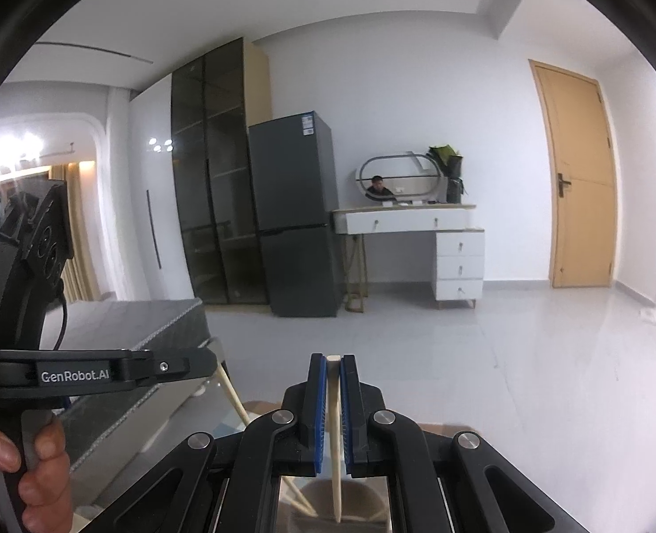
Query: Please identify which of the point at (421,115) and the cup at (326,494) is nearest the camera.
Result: cup at (326,494)
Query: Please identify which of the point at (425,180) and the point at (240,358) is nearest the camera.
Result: point at (240,358)
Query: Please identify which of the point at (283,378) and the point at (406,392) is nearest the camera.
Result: point at (406,392)
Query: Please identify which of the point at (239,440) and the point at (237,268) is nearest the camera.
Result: point at (239,440)
